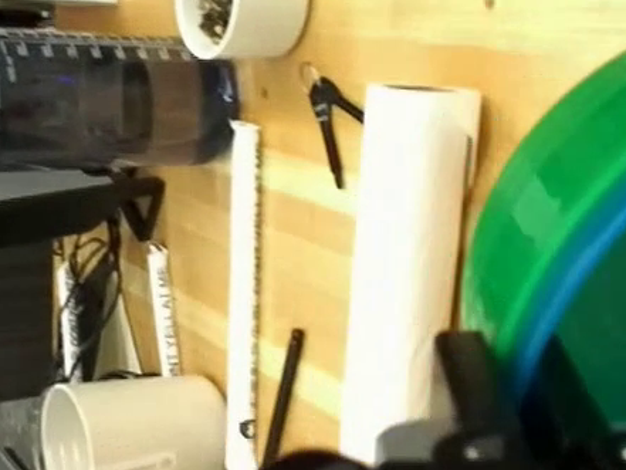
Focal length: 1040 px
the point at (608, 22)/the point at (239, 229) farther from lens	the point at (239, 229)
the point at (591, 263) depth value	15 centimetres
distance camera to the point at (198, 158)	76 centimetres
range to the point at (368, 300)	56 centimetres
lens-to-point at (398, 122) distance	52 centimetres
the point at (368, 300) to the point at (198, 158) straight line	25 centimetres
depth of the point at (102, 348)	103 centimetres
